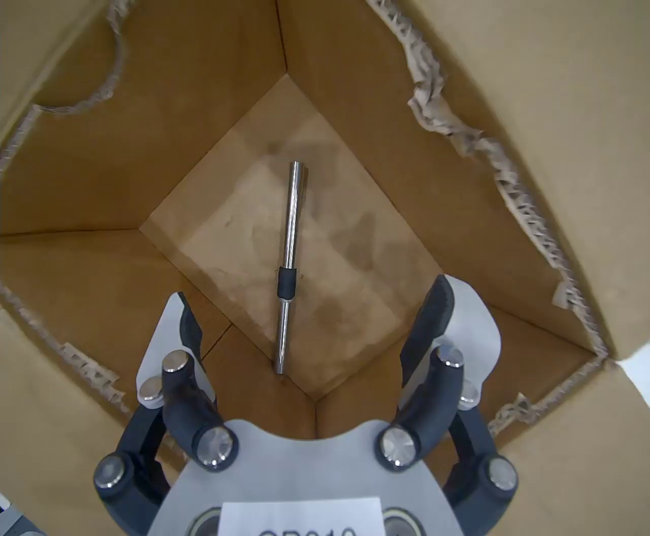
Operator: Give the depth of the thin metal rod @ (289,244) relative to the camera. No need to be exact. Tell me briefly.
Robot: Looking through the camera, the thin metal rod @ (289,244) is about 10 inches away.
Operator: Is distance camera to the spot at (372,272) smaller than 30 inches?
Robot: Yes.
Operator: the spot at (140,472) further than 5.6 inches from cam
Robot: No.
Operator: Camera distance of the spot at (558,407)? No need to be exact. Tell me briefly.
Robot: Looking through the camera, the spot at (558,407) is about 5 inches away.
